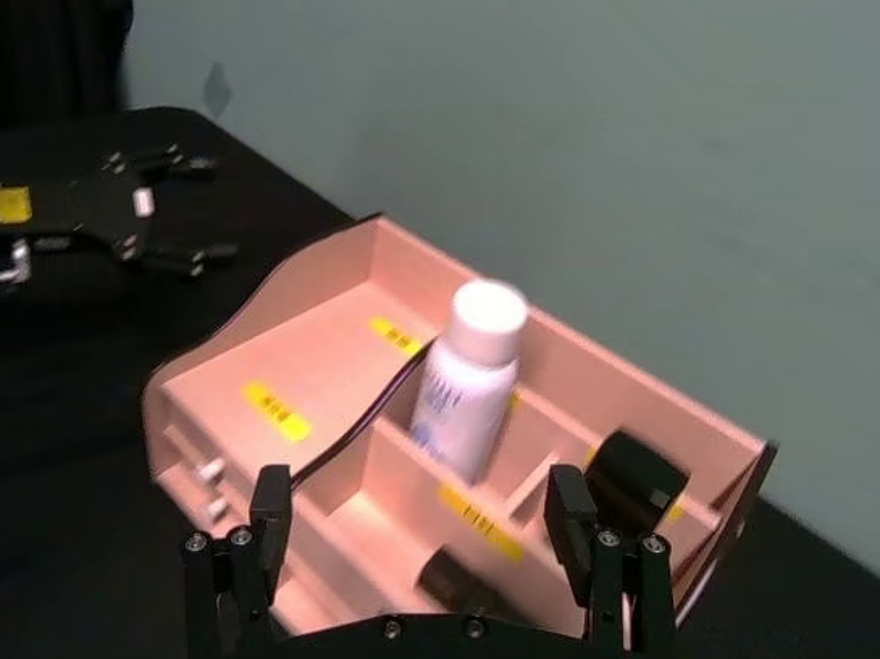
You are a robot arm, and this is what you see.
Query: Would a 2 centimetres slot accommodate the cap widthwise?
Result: nope
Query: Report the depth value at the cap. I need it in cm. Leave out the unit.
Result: 28.8
